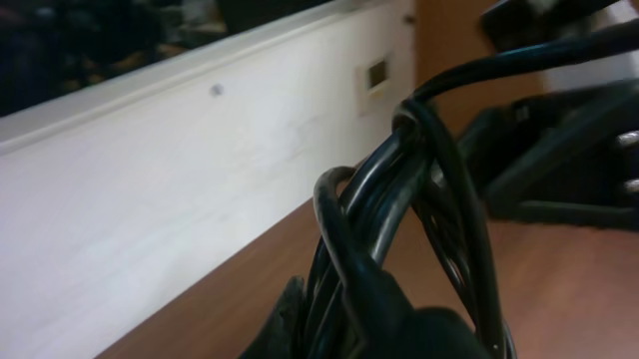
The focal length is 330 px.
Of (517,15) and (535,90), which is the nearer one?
(517,15)

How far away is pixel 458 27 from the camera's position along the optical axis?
2.557 feet

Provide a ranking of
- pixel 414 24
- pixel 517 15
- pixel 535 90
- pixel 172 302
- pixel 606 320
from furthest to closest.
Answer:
1. pixel 414 24
2. pixel 535 90
3. pixel 172 302
4. pixel 606 320
5. pixel 517 15

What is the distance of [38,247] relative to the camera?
43.9cm

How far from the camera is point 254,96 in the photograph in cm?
59.3

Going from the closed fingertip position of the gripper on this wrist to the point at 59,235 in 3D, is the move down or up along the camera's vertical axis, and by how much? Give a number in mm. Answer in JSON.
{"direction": "down", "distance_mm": 45}

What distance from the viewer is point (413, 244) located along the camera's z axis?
0.63 metres

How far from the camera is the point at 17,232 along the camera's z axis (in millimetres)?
418

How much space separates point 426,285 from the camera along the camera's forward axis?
55.6 cm

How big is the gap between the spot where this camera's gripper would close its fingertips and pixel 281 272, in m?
0.56

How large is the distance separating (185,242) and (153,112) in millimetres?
245

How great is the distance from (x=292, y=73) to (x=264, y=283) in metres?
0.41

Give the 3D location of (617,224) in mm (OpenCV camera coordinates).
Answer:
(132, 20, 142)

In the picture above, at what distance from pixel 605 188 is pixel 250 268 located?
23.49 inches

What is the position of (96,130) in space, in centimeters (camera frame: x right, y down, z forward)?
(-30.8, -6.9, 44.2)

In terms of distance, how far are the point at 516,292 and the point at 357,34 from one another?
594 mm

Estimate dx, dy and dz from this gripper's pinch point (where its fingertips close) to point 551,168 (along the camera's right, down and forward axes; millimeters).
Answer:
(103, -39, 46)

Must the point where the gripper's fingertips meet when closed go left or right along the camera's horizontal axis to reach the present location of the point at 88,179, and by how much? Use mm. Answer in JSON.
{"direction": "left", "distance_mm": 326}

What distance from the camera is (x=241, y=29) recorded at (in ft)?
1.97

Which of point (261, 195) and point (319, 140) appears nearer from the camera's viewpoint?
point (261, 195)

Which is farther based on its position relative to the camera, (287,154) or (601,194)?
(287,154)

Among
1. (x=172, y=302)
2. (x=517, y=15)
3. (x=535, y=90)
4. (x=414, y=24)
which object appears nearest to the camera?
(x=517, y=15)

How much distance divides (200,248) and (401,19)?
718mm

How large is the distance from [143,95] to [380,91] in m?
0.56

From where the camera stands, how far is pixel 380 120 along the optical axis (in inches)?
35.00

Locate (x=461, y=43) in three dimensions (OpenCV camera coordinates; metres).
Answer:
(0.348, -0.337, 0.791)

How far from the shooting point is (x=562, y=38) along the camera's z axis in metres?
0.17
